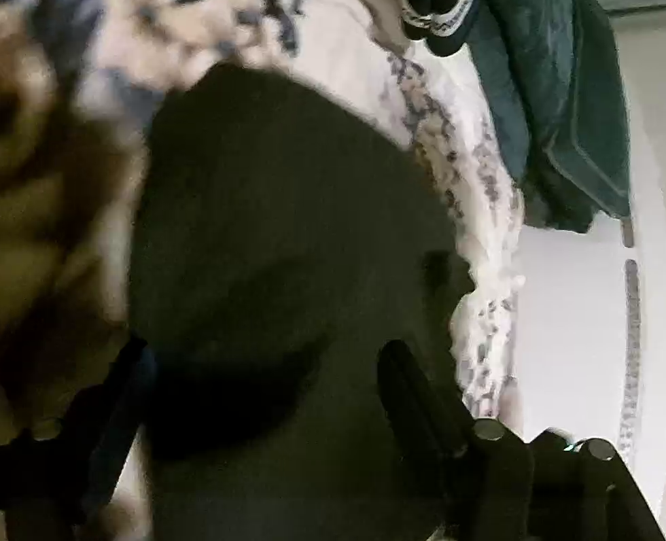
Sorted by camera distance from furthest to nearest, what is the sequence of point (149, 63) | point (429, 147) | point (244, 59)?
1. point (429, 147)
2. point (244, 59)
3. point (149, 63)

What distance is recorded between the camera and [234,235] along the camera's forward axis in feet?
0.497

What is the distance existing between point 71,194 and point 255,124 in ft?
0.272

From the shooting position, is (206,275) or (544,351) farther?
(544,351)

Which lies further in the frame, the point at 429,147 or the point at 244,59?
the point at 429,147

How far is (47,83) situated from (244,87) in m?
0.086

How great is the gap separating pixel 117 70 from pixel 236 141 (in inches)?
2.18

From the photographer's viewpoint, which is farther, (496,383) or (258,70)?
(496,383)

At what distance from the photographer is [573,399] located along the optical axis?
861 millimetres

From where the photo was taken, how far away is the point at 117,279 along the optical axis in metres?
0.115

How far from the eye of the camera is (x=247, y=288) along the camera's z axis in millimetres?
154

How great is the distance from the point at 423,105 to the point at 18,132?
14.21 inches

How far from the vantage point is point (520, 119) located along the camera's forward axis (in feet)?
2.308

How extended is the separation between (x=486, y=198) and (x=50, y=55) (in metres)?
0.618

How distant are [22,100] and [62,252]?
46 millimetres

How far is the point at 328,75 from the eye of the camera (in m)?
0.225

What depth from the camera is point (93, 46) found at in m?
0.100

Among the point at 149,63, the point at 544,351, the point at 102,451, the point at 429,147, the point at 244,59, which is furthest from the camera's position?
the point at 544,351

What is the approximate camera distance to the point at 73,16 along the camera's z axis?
91 mm

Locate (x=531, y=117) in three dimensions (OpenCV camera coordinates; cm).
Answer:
(39.9, -28.3, 70.3)

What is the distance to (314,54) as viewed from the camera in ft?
0.701

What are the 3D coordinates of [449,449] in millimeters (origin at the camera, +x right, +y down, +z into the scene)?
(26, 38, 80)

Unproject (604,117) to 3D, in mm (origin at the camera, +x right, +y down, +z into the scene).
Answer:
(651, -327, 767)
